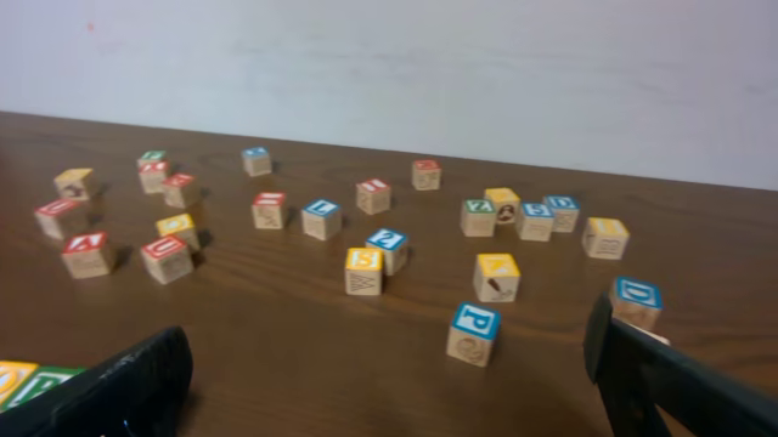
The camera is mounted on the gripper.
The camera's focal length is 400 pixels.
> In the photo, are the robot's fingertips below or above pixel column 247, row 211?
Below
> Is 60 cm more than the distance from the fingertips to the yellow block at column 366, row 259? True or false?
True
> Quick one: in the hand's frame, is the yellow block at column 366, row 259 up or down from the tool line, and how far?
Down: 10.5 cm
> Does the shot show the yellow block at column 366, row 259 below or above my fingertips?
Above
